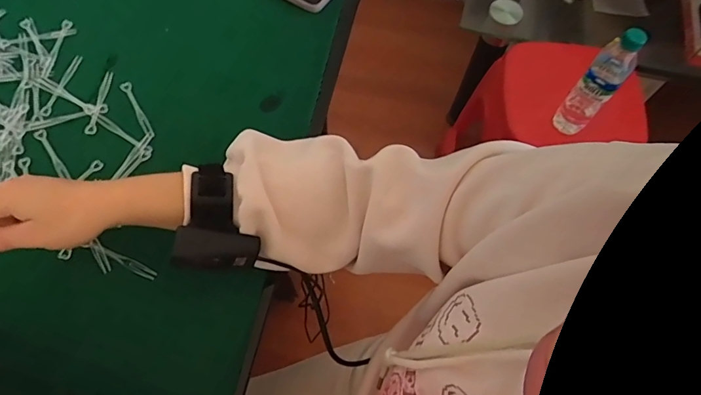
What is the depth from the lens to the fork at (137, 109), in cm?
50.7
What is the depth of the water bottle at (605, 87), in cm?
78.5
